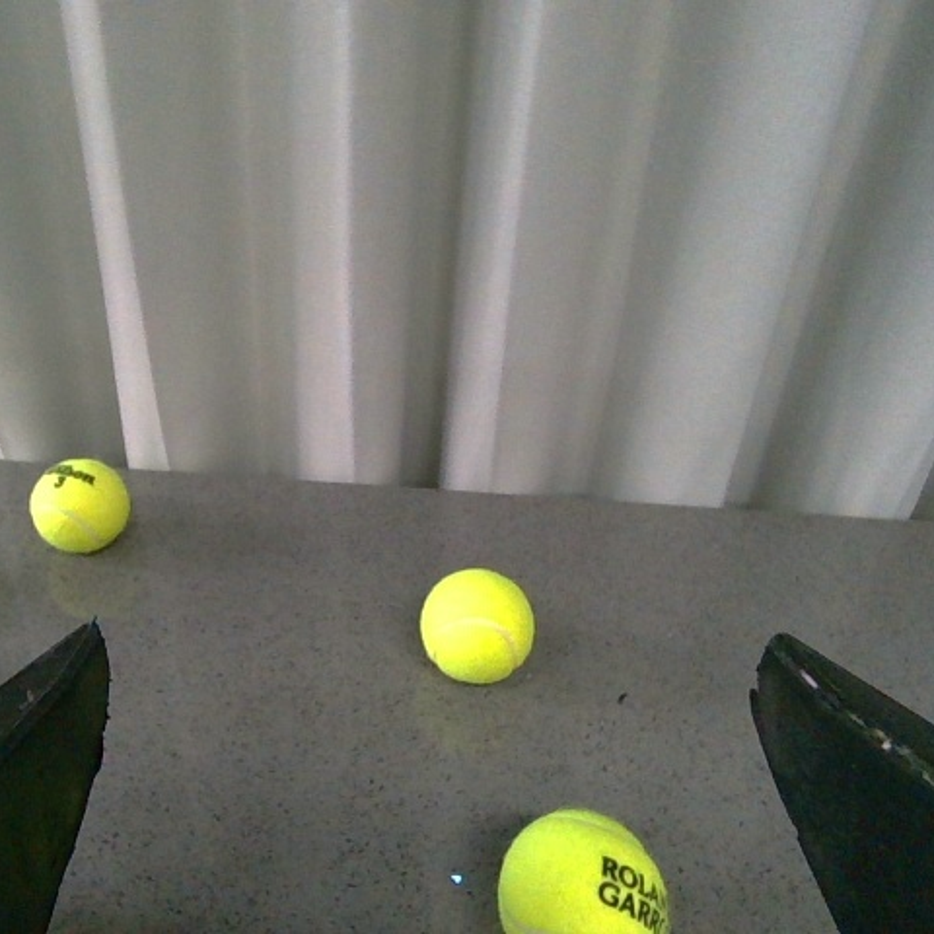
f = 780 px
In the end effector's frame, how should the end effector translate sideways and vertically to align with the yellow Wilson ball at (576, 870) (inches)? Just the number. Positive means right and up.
(3.0, -8.3)
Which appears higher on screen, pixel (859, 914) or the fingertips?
the fingertips
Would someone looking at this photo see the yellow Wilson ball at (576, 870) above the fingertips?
no
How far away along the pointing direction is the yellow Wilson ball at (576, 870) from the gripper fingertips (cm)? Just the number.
10.5
